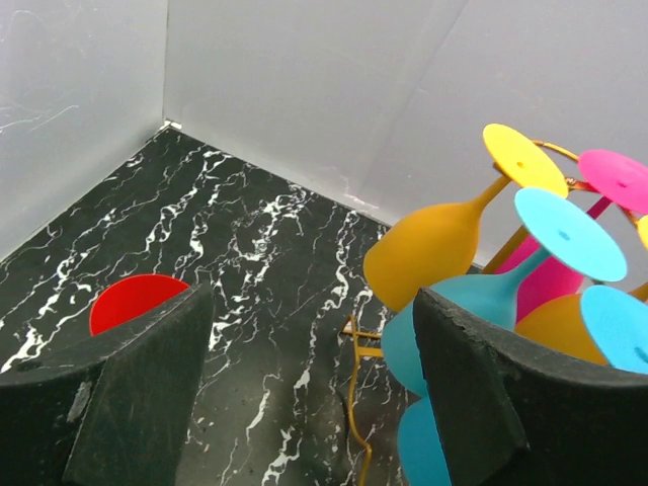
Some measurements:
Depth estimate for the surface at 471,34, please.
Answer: 55.2 cm
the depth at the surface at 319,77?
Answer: 63.8 cm
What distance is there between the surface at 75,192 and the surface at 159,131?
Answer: 21.4 cm
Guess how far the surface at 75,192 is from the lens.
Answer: 55.9 cm
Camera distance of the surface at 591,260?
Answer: 22.2 cm
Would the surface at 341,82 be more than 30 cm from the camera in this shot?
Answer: yep
